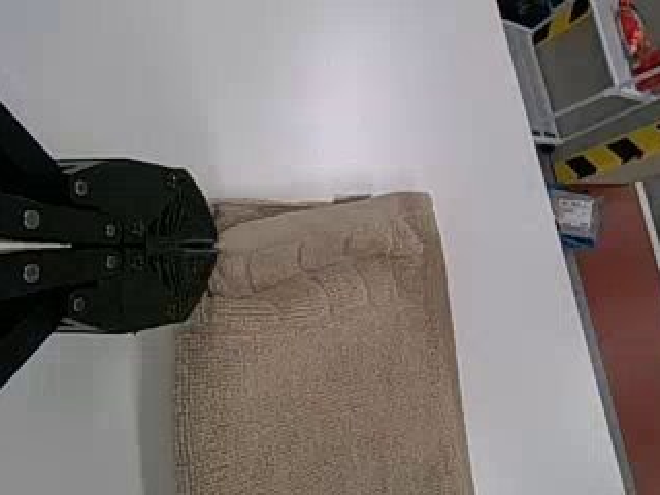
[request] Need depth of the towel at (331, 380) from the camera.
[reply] Approximately 25.0 centimeters
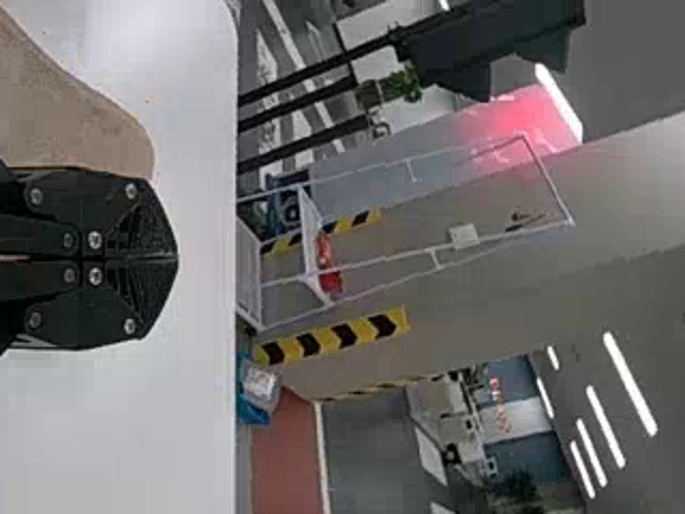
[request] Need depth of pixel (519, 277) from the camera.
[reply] Approximately 206.4 centimeters
